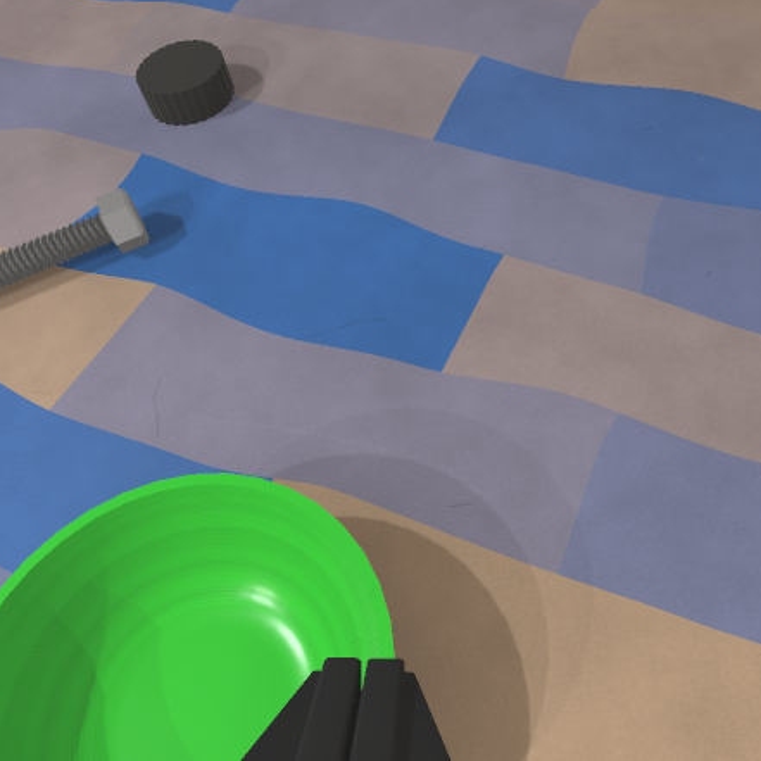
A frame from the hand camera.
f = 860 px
Determine the lateral and vertical displacement of the end effector required to align it with the cap in the gripper's own frame.
Adjust 9 centimetres left and 13 centimetres up.
Compute the distance along the gripper's forward axis from the finger tips to the cap.
The cap is 22 centimetres ahead.
Measure the gap from the fingertips to the bowl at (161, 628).
The bowl is 11 centimetres away.
How far sideways, vertically and forward or back is the bolt from the tool tip?
About 13 centimetres left, 6 centimetres up and 17 centimetres forward.
